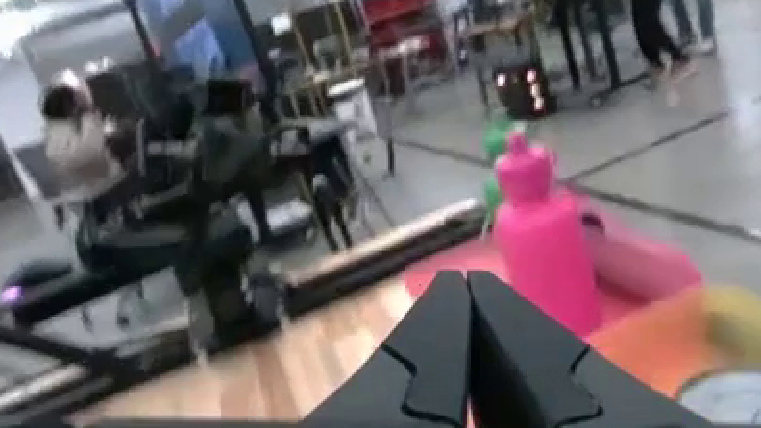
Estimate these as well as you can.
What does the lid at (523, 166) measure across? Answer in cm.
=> Roughly 4.6 cm
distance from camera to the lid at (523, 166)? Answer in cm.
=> Roughly 51.2 cm
